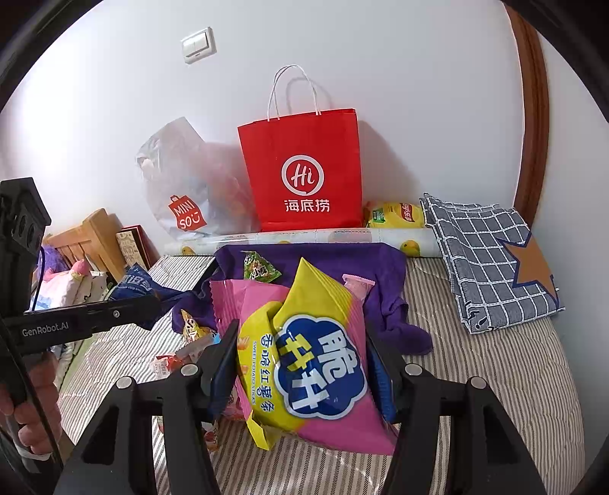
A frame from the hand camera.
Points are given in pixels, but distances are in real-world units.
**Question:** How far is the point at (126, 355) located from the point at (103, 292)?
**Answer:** Straight line: 84.7 cm.

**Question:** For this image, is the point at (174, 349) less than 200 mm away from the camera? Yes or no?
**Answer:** no

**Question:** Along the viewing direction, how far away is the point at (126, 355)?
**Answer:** About 30.8 cm.

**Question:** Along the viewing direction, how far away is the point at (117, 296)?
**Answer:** Depth: 13.9 cm.

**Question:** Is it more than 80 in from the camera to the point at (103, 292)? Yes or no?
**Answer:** no

